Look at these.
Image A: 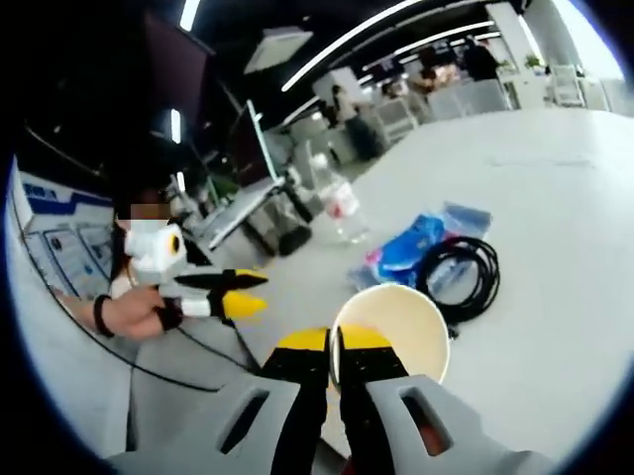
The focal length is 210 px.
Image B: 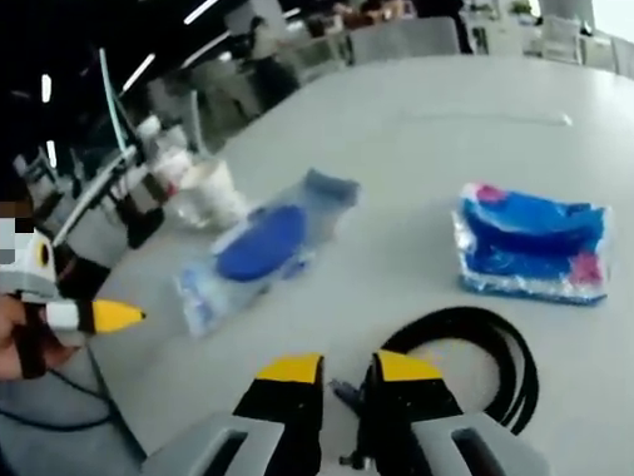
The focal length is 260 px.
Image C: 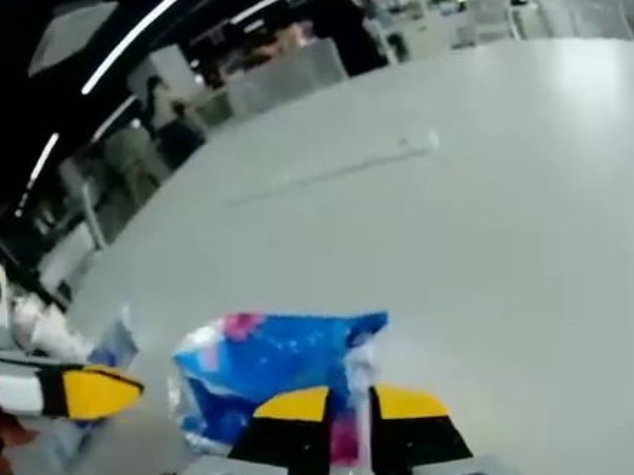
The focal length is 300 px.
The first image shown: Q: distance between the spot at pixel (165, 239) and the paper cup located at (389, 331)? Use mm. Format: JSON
{"estimate_mm": 247}
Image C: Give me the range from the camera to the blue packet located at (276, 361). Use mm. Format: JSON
{"estimate_mm": 173}
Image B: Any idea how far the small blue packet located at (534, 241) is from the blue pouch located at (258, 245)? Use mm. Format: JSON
{"estimate_mm": 251}
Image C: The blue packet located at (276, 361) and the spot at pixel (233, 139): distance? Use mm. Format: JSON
{"estimate_mm": 788}
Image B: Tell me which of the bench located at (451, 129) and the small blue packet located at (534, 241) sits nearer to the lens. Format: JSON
{"estimate": "small blue packet"}
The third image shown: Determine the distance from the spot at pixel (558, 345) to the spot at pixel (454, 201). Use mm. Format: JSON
{"estimate_mm": 144}
